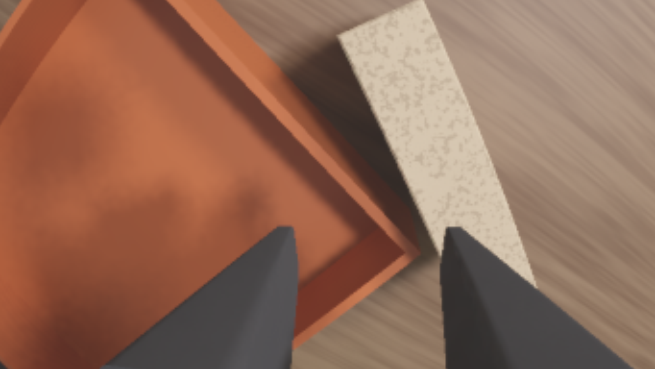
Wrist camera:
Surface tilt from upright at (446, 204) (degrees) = 90
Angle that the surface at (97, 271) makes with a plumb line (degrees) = 90
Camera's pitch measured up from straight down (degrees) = 18
